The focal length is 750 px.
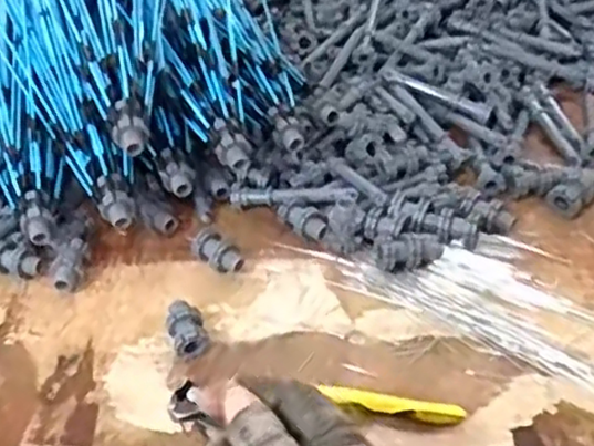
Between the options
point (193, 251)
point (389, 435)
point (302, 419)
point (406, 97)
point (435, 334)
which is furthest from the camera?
point (406, 97)

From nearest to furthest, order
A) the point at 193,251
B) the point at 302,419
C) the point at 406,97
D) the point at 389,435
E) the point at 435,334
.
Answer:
the point at 302,419, the point at 389,435, the point at 435,334, the point at 193,251, the point at 406,97

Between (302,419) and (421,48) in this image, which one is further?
(421,48)

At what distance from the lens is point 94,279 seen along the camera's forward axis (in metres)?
0.536

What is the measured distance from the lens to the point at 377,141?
1.964 feet

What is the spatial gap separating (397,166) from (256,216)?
0.114 meters

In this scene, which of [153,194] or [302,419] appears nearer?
[302,419]

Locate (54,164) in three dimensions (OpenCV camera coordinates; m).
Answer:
(-0.184, -0.045, 0.564)

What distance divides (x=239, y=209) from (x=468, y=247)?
174 mm

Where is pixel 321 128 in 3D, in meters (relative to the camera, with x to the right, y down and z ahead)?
(0.020, -0.077, 0.620)

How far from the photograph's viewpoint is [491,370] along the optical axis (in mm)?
462

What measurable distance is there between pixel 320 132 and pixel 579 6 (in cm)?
31.9

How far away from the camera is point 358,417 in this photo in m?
0.436

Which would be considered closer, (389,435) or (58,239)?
(389,435)

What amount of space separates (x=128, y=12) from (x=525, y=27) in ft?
1.301

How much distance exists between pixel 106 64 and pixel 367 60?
24.4cm

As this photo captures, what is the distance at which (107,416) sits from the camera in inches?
17.60

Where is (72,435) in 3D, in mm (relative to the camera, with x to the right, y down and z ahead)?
(-132, 125, 436)

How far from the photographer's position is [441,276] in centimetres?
51.8

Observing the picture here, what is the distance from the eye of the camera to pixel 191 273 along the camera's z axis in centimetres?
53.9

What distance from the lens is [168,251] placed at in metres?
0.556

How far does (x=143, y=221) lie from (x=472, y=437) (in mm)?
284

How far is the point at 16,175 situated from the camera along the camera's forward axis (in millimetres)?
550
